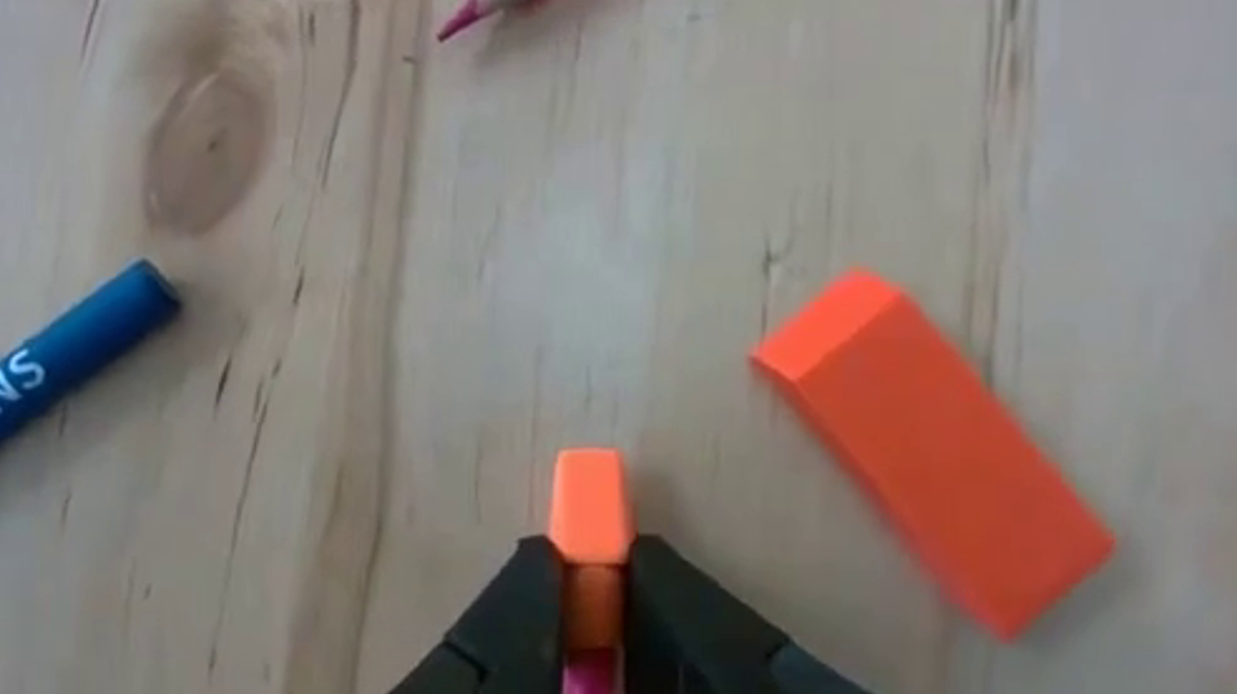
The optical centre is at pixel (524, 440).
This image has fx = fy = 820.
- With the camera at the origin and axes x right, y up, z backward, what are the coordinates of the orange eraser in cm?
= (4.7, -0.5, -9.3)
